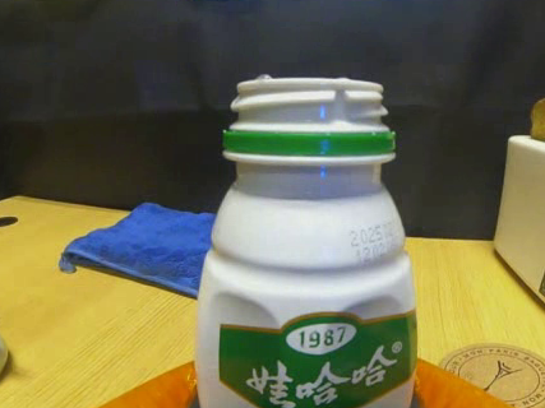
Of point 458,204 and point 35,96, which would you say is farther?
point 35,96

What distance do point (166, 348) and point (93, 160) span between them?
42.3 cm

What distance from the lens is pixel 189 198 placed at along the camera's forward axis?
583 mm

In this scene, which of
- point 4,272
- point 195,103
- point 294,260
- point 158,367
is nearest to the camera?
point 294,260

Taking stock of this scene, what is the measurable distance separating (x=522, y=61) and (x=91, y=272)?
1.948ft

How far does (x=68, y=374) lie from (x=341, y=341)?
264 mm

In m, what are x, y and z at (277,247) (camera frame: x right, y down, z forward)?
(0.001, 0.009, 0.075)

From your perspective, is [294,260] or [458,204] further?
[458,204]

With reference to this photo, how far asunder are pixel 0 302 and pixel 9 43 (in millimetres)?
534

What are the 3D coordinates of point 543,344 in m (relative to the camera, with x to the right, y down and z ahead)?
(0.216, 0.134, 0.260)

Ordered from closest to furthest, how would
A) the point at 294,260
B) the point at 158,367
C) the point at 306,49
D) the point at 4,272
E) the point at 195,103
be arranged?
the point at 294,260, the point at 158,367, the point at 4,272, the point at 306,49, the point at 195,103

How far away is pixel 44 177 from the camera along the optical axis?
0.645m

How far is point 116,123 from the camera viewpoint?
57.0cm

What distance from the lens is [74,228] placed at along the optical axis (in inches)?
22.11

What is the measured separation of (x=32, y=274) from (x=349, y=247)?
1.468ft

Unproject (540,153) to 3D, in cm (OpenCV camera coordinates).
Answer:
(25.8, -5.3, 33.0)

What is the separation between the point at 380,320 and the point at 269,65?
1.542 ft

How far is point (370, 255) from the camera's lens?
76 millimetres

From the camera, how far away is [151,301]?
1.213 ft

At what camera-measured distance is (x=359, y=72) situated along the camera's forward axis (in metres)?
0.465

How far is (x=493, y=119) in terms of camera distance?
44.7cm

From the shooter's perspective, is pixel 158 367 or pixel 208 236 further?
pixel 208 236

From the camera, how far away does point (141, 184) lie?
23.53 inches
